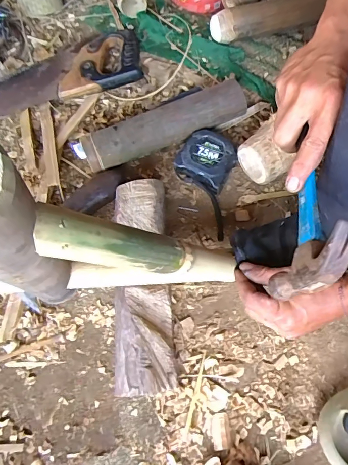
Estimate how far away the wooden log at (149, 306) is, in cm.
48.1
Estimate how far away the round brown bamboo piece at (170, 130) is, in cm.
57.3
